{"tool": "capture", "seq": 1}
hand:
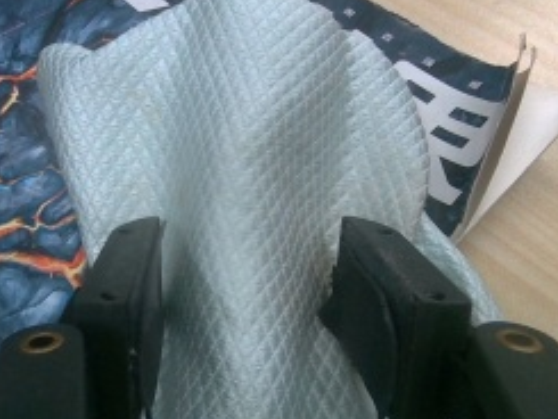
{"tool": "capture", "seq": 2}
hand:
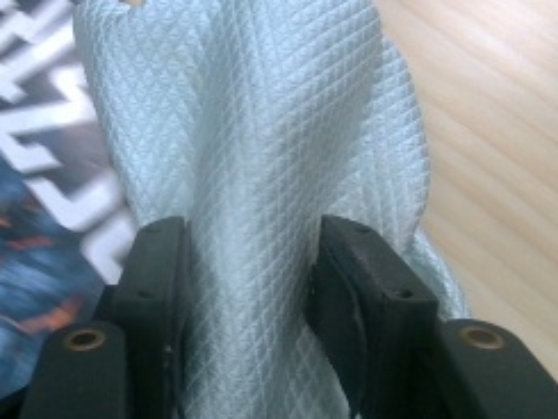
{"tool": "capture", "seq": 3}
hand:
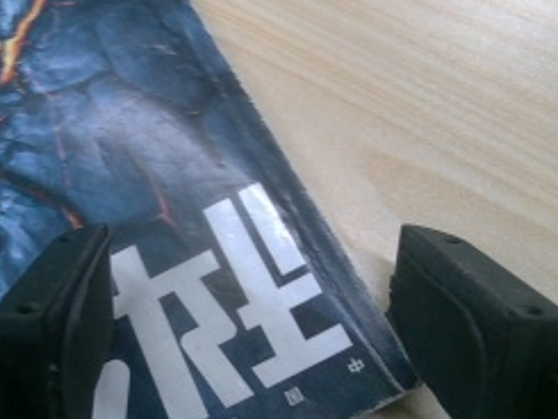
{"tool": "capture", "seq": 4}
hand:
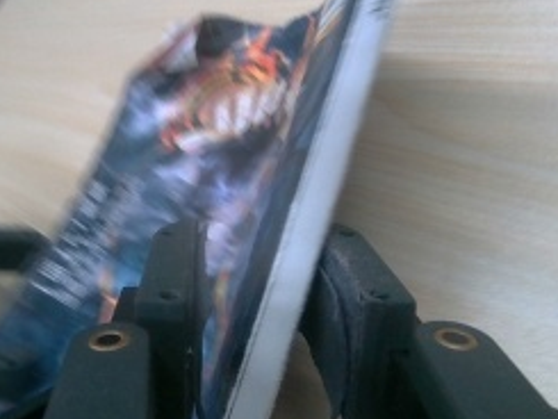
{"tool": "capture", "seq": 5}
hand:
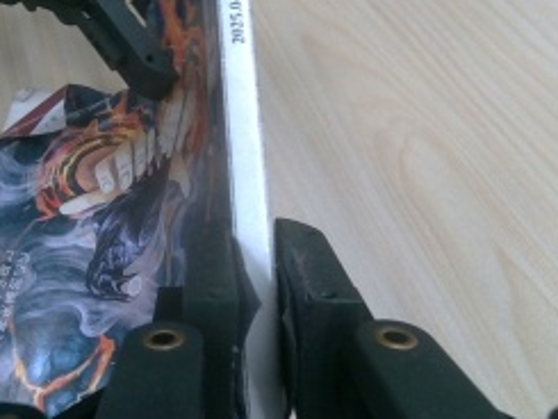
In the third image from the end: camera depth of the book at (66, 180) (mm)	114
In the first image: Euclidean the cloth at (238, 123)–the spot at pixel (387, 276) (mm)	37
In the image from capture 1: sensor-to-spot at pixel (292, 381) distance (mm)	85
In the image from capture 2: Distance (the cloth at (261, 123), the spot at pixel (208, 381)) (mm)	42
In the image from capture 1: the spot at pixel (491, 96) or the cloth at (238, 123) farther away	spot at pixel (491, 96)
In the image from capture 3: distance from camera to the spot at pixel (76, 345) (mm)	67
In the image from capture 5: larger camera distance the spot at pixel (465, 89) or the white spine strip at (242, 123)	spot at pixel (465, 89)
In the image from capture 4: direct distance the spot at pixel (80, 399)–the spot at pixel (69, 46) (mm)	334
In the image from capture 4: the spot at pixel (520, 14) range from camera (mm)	189
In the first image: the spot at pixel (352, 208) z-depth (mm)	101
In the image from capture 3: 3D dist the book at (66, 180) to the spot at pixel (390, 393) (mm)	86
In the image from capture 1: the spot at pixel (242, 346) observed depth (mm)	81
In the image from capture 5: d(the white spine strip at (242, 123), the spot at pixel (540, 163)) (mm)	202
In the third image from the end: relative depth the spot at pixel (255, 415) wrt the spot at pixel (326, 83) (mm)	-39
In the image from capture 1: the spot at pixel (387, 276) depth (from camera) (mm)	76
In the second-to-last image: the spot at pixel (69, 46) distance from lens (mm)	331
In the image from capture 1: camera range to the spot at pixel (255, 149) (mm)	89
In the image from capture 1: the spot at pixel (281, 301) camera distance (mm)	86
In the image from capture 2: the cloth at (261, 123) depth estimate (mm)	83
